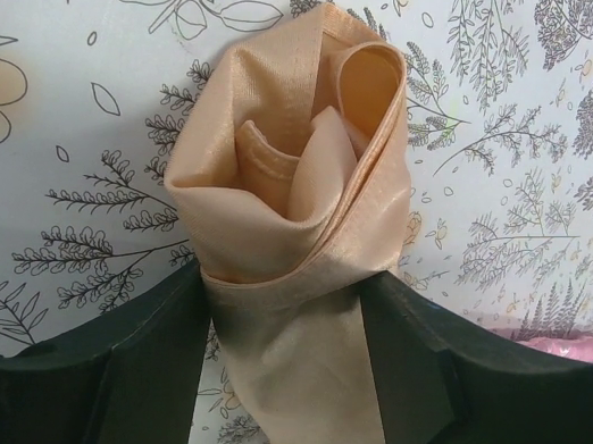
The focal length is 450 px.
The camera sees the spot at pixel [450, 368] at a depth of seven centimetres.
The camera sees the napkin located at [298, 234] at a depth of eleven centimetres.
The camera sees the spot at pixel [445, 126] at a depth of twenty centimetres.
The camera sees the spot at pixel [211, 126] at a depth of twelve centimetres.
The camera sees the spot at pixel [377, 361] at a depth of twelve centimetres.
The camera sees the spot at pixel [252, 134] at a depth of twelve centimetres.
The napkin located at [298, 234] and the spot at pixel [445, 126] sit about twelve centimetres from each other.
From the spot at pixel [252, 134] to the spot at pixel [103, 393] it is eight centimetres.
